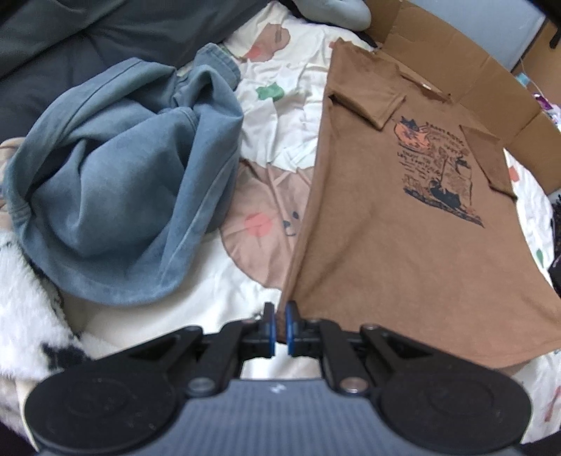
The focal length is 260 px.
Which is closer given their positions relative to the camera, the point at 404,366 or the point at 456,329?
the point at 404,366

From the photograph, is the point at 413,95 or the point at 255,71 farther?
the point at 413,95

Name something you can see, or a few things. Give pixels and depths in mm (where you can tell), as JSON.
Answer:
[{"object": "brown T-shirt", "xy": [385, 245], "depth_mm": 330}, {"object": "crumpled blue-grey sweatshirt", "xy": [116, 182], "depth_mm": 204}, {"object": "flattened cardboard box", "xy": [455, 52]}]

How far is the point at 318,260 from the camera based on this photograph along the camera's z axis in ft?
0.985

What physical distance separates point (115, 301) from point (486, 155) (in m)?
0.779

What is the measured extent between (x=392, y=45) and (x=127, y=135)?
840mm

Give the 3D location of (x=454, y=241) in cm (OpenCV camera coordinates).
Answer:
(28.8, -0.6, 35.3)

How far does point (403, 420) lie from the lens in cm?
4.2

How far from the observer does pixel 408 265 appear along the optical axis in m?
0.323

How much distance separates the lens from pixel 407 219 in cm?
35.4

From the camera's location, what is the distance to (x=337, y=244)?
31.4 centimetres

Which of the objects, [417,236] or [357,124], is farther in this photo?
[357,124]

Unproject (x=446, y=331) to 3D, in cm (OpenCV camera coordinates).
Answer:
(23.7, 12.1, 29.3)

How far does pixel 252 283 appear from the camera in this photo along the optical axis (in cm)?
30.1

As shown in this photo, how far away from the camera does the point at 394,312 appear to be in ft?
0.967

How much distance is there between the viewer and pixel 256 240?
32.1 centimetres

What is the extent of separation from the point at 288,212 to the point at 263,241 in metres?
0.053

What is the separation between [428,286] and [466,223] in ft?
0.557
